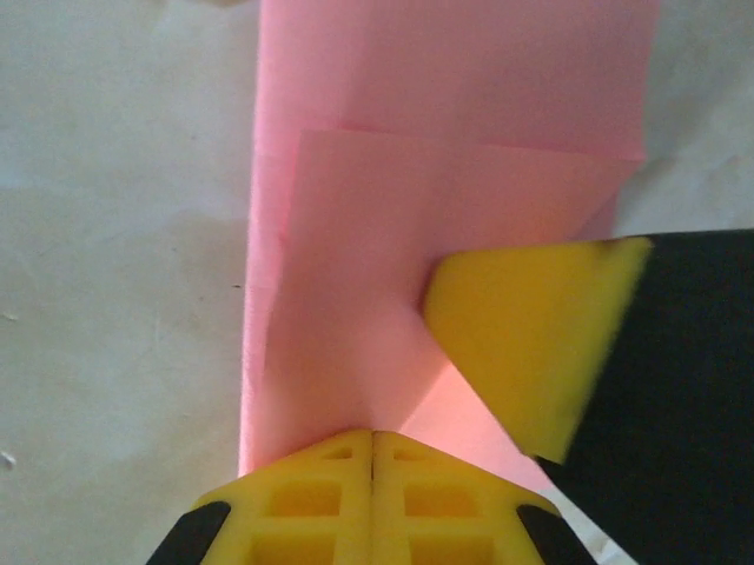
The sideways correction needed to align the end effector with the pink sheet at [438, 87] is 1.2 cm right.
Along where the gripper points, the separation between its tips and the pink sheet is 2.2 cm.
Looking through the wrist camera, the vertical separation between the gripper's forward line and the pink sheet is 6.8 cm up.
